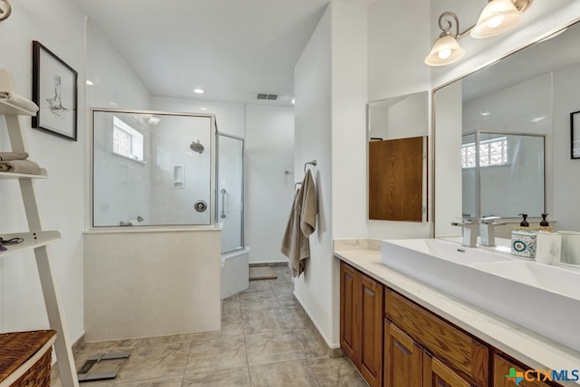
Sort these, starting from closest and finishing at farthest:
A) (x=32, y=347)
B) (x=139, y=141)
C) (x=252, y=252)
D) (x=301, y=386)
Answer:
(x=32, y=347)
(x=301, y=386)
(x=139, y=141)
(x=252, y=252)

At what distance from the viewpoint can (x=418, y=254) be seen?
4.57ft

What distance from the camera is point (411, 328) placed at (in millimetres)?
1251

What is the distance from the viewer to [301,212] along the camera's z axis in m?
2.46

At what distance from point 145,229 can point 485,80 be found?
2.74 metres

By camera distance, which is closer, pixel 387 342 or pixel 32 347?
pixel 32 347

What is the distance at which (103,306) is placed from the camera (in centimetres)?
229

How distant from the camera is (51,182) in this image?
182cm

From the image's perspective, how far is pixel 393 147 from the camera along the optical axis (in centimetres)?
207

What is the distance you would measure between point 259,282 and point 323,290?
1766mm

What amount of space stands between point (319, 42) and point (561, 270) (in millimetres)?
2193

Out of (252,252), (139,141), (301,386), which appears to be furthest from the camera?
(252,252)

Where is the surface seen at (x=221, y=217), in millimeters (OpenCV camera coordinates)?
(-1001, 343, 3891)

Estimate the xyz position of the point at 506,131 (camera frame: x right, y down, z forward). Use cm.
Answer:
(112, -32, 143)

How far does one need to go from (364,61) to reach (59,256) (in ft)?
8.89

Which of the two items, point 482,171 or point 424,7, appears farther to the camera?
point 424,7

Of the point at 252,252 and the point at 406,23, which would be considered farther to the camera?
the point at 252,252

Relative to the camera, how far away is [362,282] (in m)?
1.71

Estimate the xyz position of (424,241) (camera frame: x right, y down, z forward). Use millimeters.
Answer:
(890, 318, 1824)

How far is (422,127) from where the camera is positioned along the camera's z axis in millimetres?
1989

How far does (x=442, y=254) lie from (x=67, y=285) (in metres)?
2.68

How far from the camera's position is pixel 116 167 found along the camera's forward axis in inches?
102

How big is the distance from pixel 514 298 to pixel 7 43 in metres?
2.64
